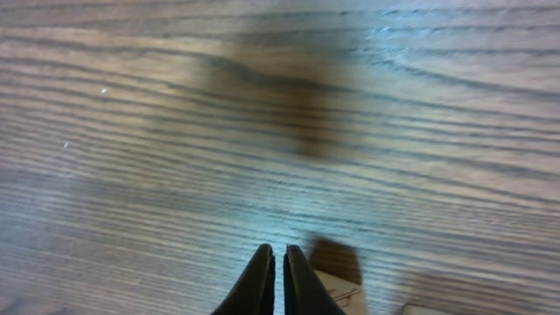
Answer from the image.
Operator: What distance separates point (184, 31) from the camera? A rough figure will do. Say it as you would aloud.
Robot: twelve centimetres
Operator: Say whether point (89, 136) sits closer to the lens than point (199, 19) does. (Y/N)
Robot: N
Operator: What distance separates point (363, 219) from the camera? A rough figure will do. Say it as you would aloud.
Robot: thirteen centimetres
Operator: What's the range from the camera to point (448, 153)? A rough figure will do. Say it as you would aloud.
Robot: twelve centimetres
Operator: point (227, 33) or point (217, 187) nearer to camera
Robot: point (227, 33)
